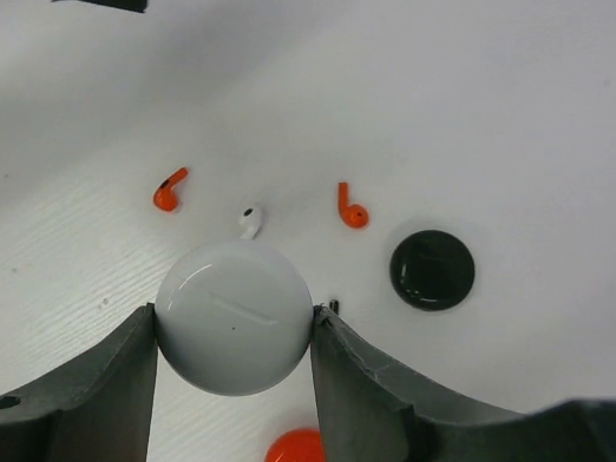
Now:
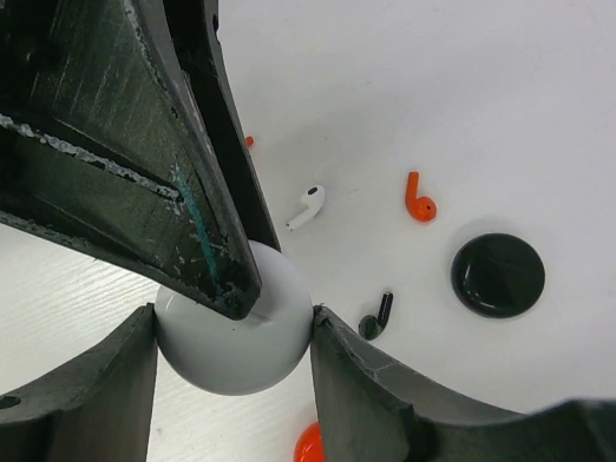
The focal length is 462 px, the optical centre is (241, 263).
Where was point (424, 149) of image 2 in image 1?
[350, 159]
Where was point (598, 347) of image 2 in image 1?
[532, 326]
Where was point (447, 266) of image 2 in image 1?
[385, 267]
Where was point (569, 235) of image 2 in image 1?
[492, 225]
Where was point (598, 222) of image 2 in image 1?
[516, 210]
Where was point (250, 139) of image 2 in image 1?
[184, 170]
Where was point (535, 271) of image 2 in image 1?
[465, 263]
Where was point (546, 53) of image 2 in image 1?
[449, 61]
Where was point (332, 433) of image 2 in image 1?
on the gripper
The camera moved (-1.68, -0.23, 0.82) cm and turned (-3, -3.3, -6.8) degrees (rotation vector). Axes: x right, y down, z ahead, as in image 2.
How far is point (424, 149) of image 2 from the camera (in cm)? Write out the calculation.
Same point in image 1: (350, 159)
Lens distortion: small
Without the rotation = (350, 159) rotated by (3, 3.3, 6.8) degrees = (393, 147)
Disparity in x = 393 − 424 = -31 px
Pixels from centre = 393 − 241 = 152 px
Depth = (focal length × move right − pixels from centre × move ahead) ÷ disparity = (462 × (-1.68) − 152 × 0.82) ÷ (-31) = (-776.16 − 124.64) ÷ (-31) = -900.8 ÷ (-31) = 29.1 cm
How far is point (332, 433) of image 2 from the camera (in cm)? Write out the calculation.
Same point in image 1: it moves with the camera, so can't triangulate
Depth ≈ 10.8 cm
